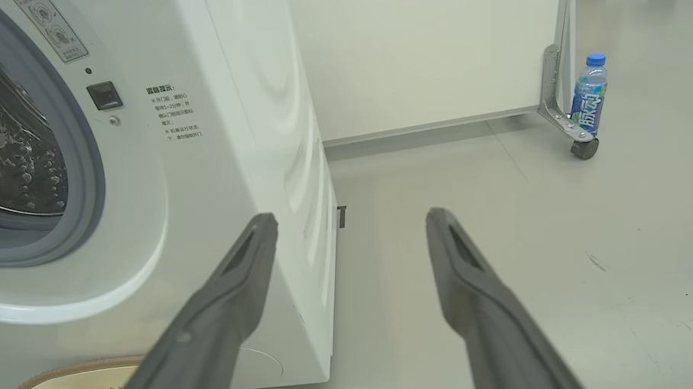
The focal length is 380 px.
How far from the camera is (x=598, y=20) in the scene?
5.462 feet

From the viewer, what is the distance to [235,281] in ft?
0.288

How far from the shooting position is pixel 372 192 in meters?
0.936

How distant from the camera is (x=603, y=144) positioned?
91.2cm

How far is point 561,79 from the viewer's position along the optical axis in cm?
92.9

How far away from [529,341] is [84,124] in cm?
37.7

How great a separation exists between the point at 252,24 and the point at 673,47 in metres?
1.584

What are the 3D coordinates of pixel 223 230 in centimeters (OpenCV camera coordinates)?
(-11.9, 3.5, 37.5)

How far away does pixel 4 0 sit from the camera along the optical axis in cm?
26.6

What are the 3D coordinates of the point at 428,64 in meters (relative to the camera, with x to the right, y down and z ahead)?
(0.199, -0.316, 0.905)

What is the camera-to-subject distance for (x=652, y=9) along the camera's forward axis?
1.661 metres

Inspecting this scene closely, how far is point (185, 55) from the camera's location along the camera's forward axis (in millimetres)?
275

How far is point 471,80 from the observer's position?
93.4 cm

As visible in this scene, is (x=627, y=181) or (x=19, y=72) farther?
(x=627, y=181)

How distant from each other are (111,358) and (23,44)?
0.401 metres

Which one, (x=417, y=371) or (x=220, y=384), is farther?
(x=417, y=371)

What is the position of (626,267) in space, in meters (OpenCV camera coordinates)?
(0.470, 0.122, 0.631)

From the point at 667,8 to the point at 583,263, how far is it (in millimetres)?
1753

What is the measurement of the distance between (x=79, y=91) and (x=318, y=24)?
0.630m

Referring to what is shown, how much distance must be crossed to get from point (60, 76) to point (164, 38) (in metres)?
0.107

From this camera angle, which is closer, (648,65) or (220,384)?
(220,384)

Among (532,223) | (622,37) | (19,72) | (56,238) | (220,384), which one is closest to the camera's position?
(220,384)

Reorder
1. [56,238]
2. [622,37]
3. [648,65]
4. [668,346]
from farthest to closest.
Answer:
[622,37] → [648,65] → [668,346] → [56,238]
